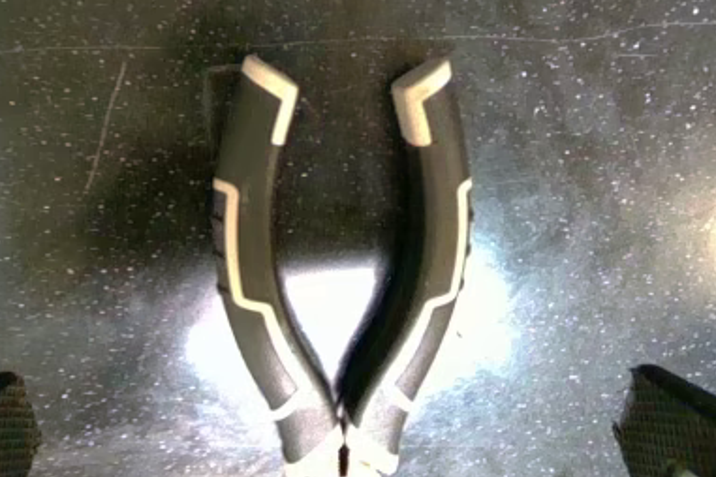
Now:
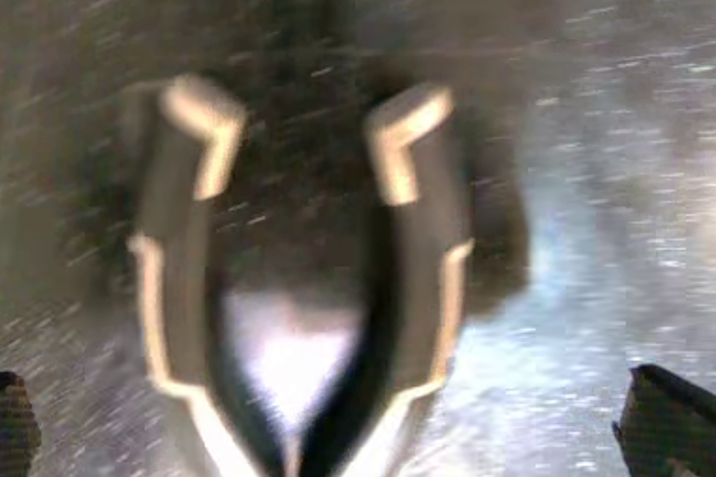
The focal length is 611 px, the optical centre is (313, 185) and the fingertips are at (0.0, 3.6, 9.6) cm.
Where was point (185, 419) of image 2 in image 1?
[254, 331]
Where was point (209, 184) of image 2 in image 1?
[279, 135]
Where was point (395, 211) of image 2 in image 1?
[418, 153]
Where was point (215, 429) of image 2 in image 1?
[281, 340]
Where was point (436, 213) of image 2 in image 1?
[449, 155]
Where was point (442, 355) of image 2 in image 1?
[457, 272]
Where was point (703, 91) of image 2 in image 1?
[636, 63]
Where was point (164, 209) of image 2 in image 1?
[243, 154]
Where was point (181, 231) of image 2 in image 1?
[255, 173]
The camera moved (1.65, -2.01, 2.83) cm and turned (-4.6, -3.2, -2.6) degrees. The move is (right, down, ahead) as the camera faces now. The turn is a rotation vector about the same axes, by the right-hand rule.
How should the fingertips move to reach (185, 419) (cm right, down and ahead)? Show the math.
In image 1: (254, 331)
Lens distortion: small
With the camera's turn undone = (254, 331) rotated by (4.6, 3.2, 2.6) degrees = (284, 278)
Parallax in y = 278 - 419 = -141 px
Pixels from centre = 278 - 185 = 93 px
Depth = (focal length * move down - pixels from centre * move ahead) / parallax = (611 * (-2.01) - 93 * 2.83) / (-141) = (-1228.11 - 263.19) / (-141) = -1491.3 / (-141) = 10.6 cm
Right of the camera = (x - centre x) * depth / focal length = (185 - 313) * 10.6 / 611 = -2.2 cm
Down from the camera = (y - centre y) * depth / focal length = (419 - 185) * 10.6 / 611 = 4.1 cm
Offset = (right, down, depth) - fingertips = (-2.2, 4.1, 10.6) - (0.0, 3.6, 9.6) = (-2.2, 0.5, 1.0) cm
Would closing now pinch that exact spot? maybe
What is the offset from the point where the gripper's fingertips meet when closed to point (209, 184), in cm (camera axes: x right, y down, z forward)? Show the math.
In image 1: (279, 135)
Lens distortion: small
With the camera's turn undone = (279, 135) rotated by (4.6, 3.2, 2.6) degrees = (316, 85)
Parallax in x = 316 - 209 = 107 px
Pixels from centre = 316 - 313 = 3 px
Depth = (focal length * move right - pixels from centre * move ahead) / parallax = (611 * 1.65 - 3 * 2.83) / 107 = (1008.15 - 8.49) / 107 = 999.66 / 107 = 9.3 cm
Right of the camera = (x - centre x) * depth / focal length = (209 - 313) * 9.3 / 611 = -1.6 cm
Down from the camera = (y - centre y) * depth / focal length = (184 - 185) * 9.3 / 611 = 0.0 cm
Offset = (right, down, depth) - fingertips = (-1.6, 0.0, 9.3) - (0.0, 3.6, 9.6) = (-1.6, -3.6, -0.3) cm
Would closing now pinch that exact spot? no
